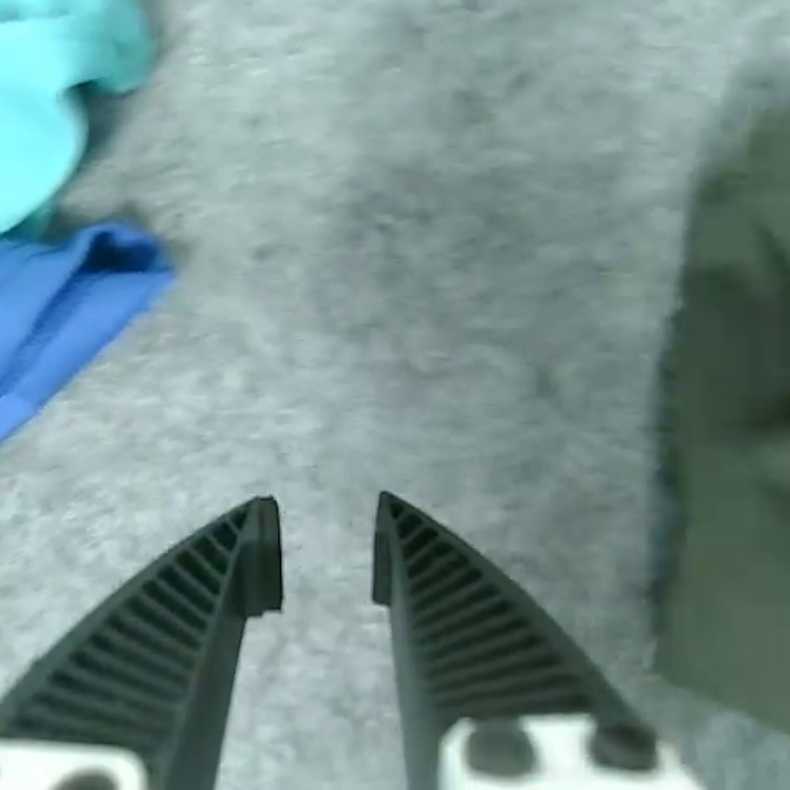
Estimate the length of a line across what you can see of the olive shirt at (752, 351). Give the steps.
True size: about 14.5 cm
Edge pixels: (752, 137), (752, 715)
Size in the image = 715 - 137 = 578 px
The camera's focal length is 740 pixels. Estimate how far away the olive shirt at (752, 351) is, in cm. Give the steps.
Distance = focal length * true size / size in the image = 740 * 14.5 / 578 = 18.6 cm
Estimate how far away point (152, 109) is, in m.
0.20
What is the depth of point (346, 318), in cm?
19.9
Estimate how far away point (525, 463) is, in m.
0.20
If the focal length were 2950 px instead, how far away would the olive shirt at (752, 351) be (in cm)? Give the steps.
Distance = focal length * true size / size in the image = 2950 * 14.5 / 578 = 74.0 cm
